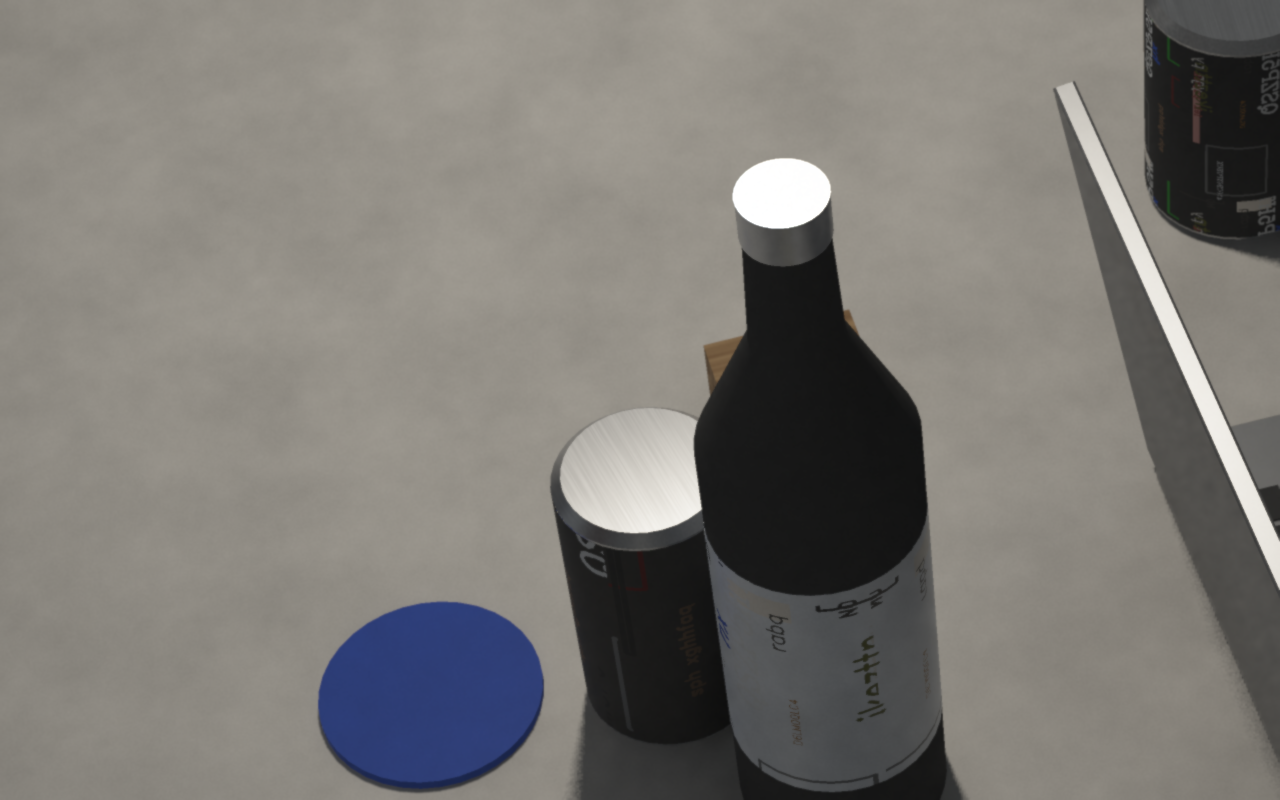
Nearer to camera: the bottle located at (x=817, y=526), or the coaster located at (x=431, y=695)?

The bottle.

quick check: the spot at pixel (x=350, y=188) or the spot at pixel (x=790, y=372) closer to cam?

The spot at pixel (x=790, y=372).

what is distance of the spot at pixel (x=210, y=319) to the camera

161 centimetres.

Find the depth of the spot at pixel (x=237, y=538).

153 centimetres.

Is the camera closer to the can located at (x=641, y=576) than to the spot at pixel (x=314, y=310)? Reply YES or NO.

YES.

Estimate the distance that separates the coaster located at (x=431, y=695) and the spot at pixel (x=722, y=349).

18 centimetres.

